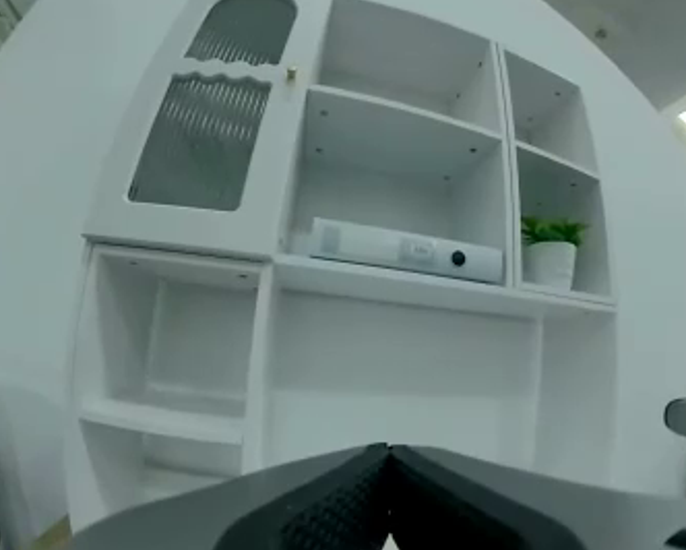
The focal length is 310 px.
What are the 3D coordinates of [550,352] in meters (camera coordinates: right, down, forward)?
(0.556, 0.208, 0.714)

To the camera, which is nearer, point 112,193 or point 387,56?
point 112,193

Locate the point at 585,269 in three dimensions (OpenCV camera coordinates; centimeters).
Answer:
(57.5, -1.8, 61.4)

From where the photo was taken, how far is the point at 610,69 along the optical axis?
3.867 ft

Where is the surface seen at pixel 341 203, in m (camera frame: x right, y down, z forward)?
(-0.004, -0.174, 0.757)

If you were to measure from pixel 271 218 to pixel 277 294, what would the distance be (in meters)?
0.16

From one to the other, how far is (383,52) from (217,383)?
92.3 cm

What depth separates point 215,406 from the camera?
1.988ft

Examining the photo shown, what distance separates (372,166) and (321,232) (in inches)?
14.55

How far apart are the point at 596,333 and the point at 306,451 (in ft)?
2.37

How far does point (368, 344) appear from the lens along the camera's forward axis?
0.71 m

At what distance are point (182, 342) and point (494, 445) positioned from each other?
0.80 metres

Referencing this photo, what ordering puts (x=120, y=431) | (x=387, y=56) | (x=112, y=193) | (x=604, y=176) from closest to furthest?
(x=112, y=193) < (x=120, y=431) < (x=604, y=176) < (x=387, y=56)

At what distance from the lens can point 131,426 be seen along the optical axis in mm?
392

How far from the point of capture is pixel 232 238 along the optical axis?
0.45 metres

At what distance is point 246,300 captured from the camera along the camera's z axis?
69.1 centimetres

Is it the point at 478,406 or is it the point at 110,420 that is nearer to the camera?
the point at 110,420

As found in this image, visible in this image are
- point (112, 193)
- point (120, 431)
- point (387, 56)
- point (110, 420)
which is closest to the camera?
point (110, 420)

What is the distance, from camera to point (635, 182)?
0.94 meters

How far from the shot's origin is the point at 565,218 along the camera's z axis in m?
0.70

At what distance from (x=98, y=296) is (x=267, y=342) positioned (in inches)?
11.31

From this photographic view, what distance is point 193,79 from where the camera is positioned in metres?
0.50
